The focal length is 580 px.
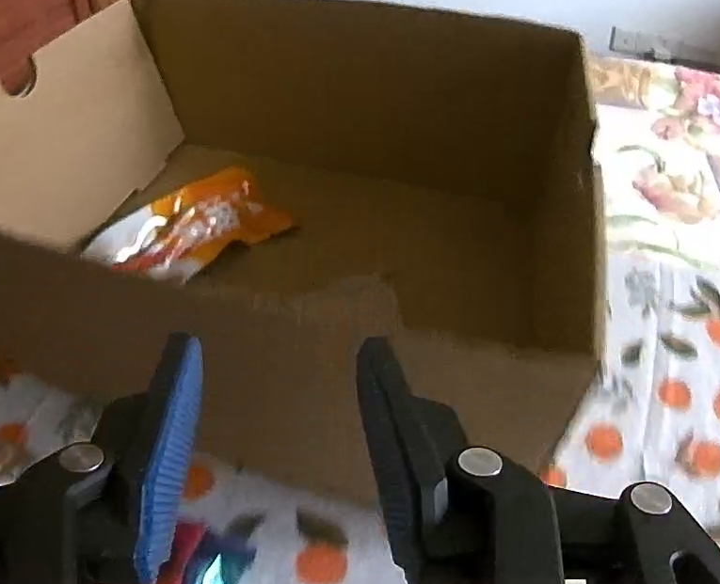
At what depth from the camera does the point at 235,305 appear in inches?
6.00

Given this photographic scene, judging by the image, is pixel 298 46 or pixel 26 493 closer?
pixel 26 493

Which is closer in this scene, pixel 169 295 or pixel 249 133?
pixel 169 295

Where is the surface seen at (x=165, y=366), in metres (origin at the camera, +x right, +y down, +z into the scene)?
(-0.036, 0.015, 0.105)

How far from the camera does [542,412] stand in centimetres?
15.0

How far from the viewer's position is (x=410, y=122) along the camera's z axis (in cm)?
35.1

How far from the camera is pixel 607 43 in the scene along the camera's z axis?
1.719 meters

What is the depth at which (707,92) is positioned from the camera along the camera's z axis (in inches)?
38.61

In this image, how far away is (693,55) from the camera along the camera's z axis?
164.5 cm

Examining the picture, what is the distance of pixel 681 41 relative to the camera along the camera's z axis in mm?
1630

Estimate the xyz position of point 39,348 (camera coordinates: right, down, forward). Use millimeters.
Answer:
(-143, 30, 234)

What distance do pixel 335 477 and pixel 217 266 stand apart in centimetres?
15.8

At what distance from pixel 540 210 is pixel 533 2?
66.70 inches

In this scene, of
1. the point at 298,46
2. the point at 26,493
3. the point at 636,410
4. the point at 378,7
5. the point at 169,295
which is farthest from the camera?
the point at 298,46

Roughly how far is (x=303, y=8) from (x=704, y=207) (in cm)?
73.7

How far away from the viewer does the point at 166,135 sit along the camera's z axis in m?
0.397

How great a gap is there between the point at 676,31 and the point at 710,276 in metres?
1.763

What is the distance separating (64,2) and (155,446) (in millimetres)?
1198

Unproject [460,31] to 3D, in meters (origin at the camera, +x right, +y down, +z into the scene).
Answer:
(0.060, -0.144, 0.300)

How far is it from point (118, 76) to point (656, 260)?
37.2cm

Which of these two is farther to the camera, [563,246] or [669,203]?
[669,203]

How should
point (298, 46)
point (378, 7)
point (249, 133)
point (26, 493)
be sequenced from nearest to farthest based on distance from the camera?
point (26, 493)
point (378, 7)
point (298, 46)
point (249, 133)

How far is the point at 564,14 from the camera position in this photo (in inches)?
66.69
